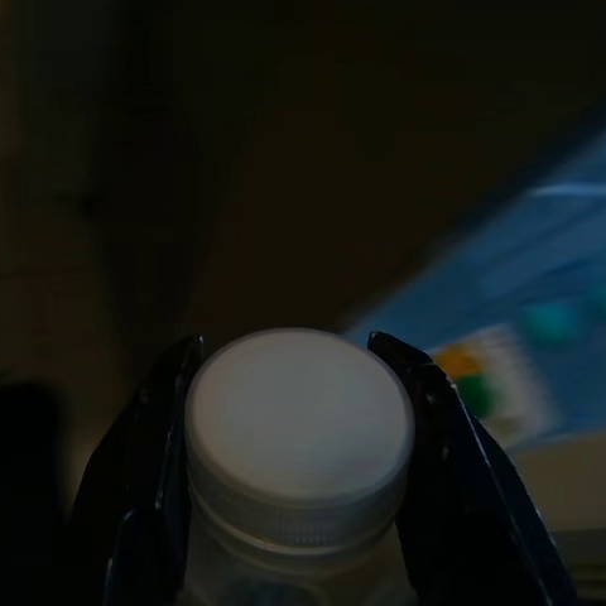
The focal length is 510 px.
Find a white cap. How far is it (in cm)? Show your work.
Position in the image: (299, 419)
Opposite edges: (187, 441), (412, 441)
Size in the image = 412 − 187 = 225 px
Real size ≈ 3.2 cm
Depth = focal length × real size / size in the image = 510 × 3.2 / 225 = 7.3 cm
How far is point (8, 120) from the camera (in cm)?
89.3
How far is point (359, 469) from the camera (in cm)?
6.9
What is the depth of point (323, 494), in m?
0.067
